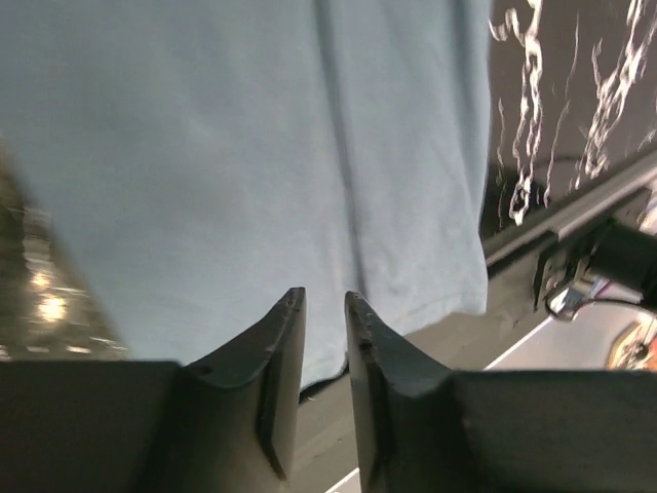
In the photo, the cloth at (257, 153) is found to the left of the gripper.
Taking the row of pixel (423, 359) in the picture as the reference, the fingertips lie above it.
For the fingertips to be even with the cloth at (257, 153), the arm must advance 7.3 centimetres.
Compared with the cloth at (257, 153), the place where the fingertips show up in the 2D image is lower.
